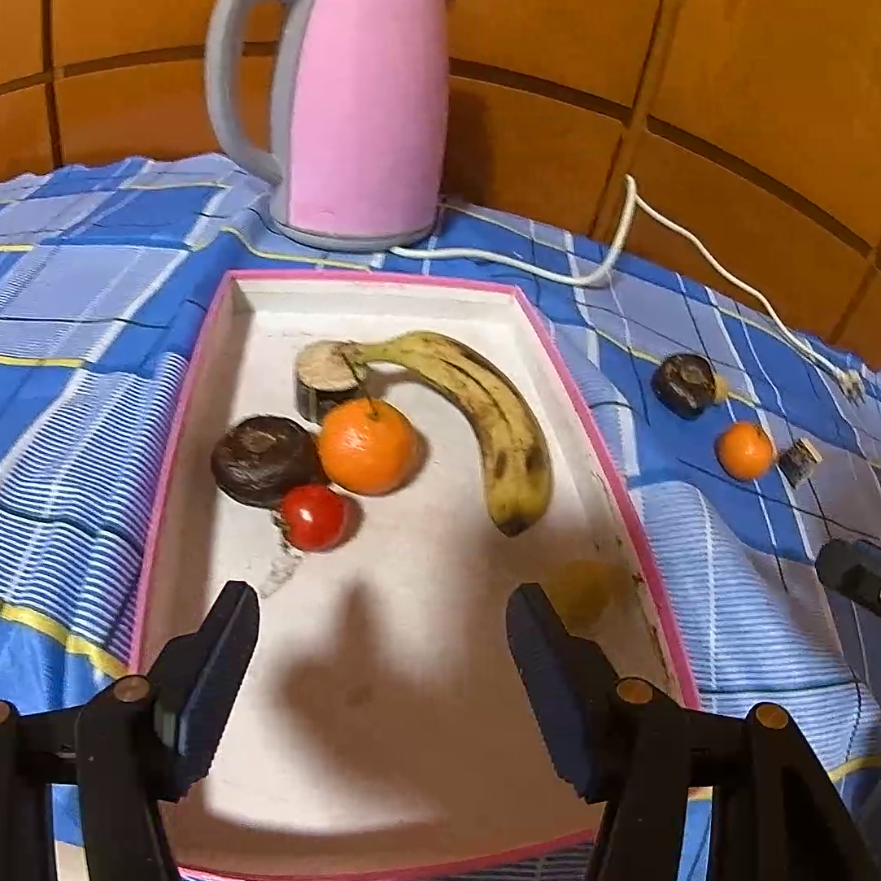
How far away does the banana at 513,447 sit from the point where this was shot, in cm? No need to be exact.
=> About 21 centimeters
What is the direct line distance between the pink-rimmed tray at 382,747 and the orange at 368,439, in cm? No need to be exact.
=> About 11 centimeters
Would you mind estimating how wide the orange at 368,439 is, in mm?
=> About 40 millimeters
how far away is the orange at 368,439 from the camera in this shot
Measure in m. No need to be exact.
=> About 0.19 meters
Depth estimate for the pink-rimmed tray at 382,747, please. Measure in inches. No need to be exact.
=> About 6 inches
